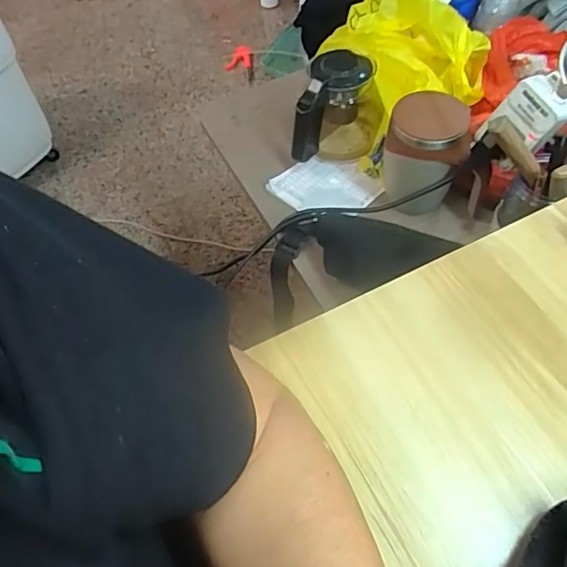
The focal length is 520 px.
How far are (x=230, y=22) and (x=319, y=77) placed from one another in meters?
1.461

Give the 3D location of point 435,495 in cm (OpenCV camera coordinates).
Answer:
(9.7, 13.5, 33.1)

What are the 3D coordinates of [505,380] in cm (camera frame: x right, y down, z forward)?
(15.9, 7.0, 37.3)

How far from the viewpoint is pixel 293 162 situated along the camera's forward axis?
0.736m

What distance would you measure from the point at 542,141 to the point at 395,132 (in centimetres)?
15.4

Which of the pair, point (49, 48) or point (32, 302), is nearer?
point (32, 302)

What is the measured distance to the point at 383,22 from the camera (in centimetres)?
70.1

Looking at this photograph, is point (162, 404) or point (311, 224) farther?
point (311, 224)

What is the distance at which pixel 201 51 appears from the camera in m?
1.813

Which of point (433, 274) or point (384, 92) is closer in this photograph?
point (433, 274)

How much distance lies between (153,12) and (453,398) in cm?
200.3

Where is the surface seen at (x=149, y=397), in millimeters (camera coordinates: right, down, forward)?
(-47, 40, 182)

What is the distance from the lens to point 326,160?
74.5cm

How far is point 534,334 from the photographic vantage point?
389 millimetres

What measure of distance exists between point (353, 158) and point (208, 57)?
4.170ft

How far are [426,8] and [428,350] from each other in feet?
1.637

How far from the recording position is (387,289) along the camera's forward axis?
0.418 meters

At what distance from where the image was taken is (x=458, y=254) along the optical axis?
1.412 feet

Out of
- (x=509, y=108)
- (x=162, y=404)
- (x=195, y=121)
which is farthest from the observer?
(x=195, y=121)

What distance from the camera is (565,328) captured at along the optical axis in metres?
0.390

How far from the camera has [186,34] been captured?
186.8 cm

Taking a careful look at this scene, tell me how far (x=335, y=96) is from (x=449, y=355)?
16.03 inches

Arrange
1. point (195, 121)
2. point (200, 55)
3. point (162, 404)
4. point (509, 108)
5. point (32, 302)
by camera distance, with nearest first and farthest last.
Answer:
point (32, 302), point (162, 404), point (509, 108), point (195, 121), point (200, 55)
